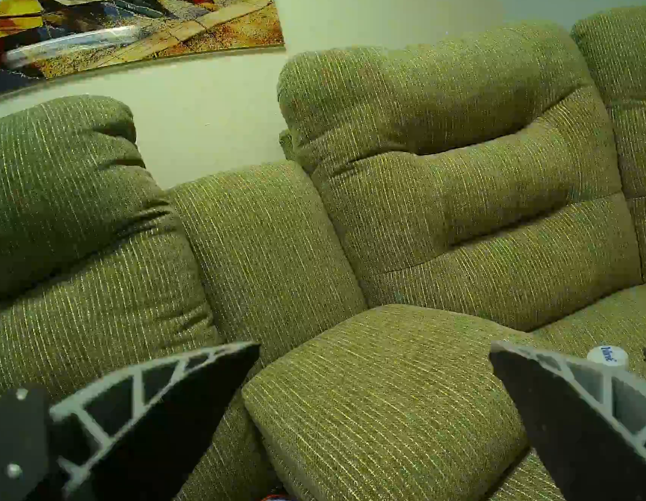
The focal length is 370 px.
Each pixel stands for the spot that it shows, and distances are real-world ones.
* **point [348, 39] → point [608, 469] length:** 127.1 centimeters
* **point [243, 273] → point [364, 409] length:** 36.5 centimeters
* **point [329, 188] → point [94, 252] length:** 42.3 centimeters
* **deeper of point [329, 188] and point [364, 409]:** point [329, 188]
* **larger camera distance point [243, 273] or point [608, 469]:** point [243, 273]
